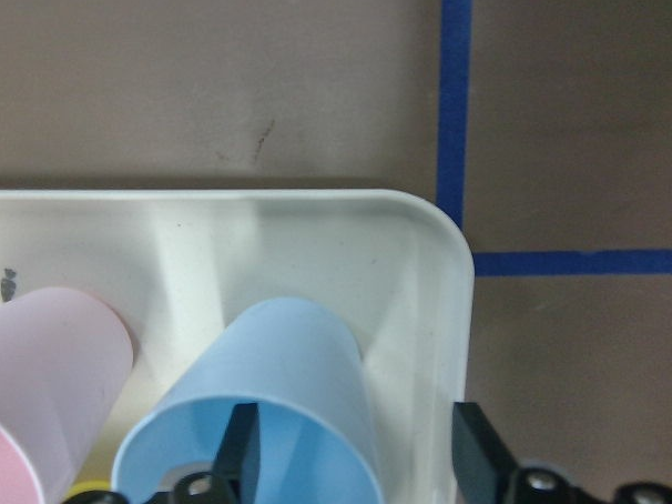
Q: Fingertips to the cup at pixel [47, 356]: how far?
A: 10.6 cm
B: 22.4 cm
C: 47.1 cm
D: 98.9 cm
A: A
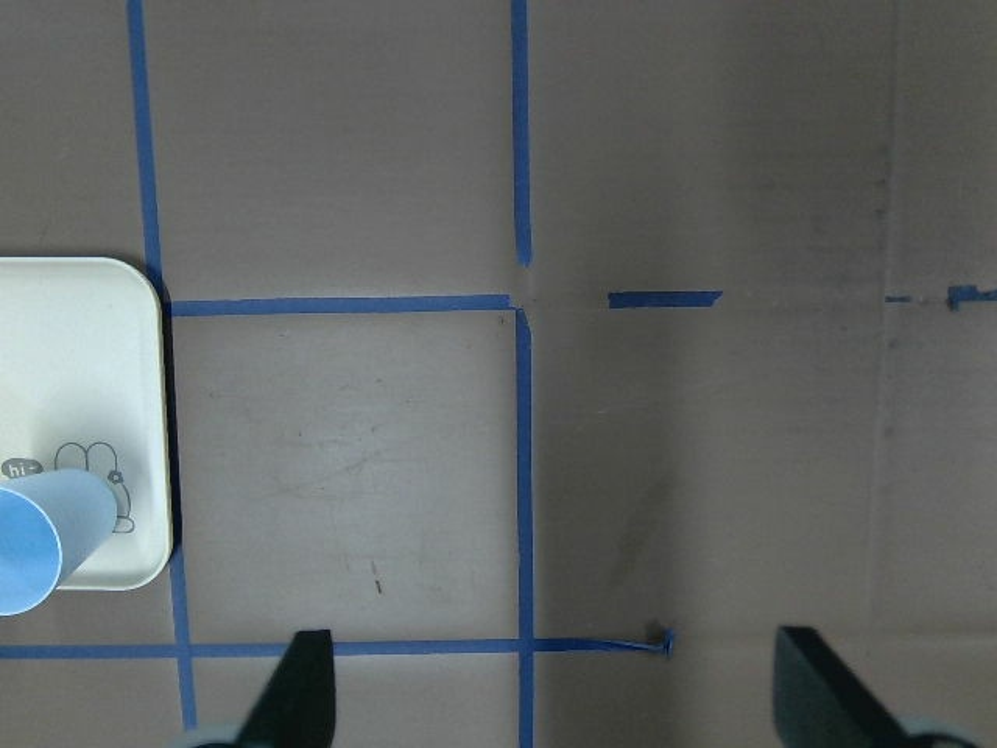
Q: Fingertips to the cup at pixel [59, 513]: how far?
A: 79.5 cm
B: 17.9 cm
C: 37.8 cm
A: C
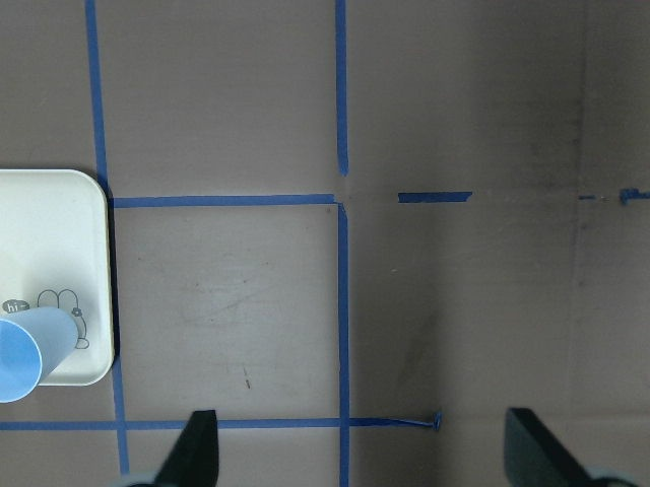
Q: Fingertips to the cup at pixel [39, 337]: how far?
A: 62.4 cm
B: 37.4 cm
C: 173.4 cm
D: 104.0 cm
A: B
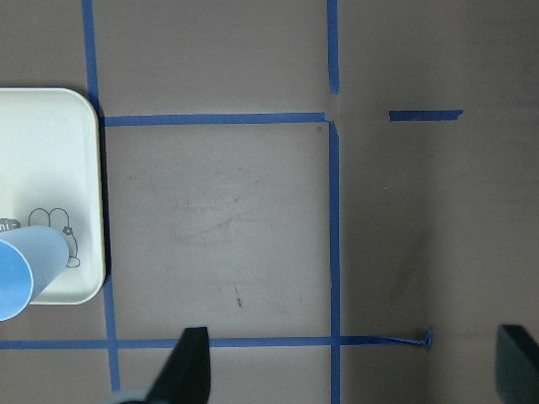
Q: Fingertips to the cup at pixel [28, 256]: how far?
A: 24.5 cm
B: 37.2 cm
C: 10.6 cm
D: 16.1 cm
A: B
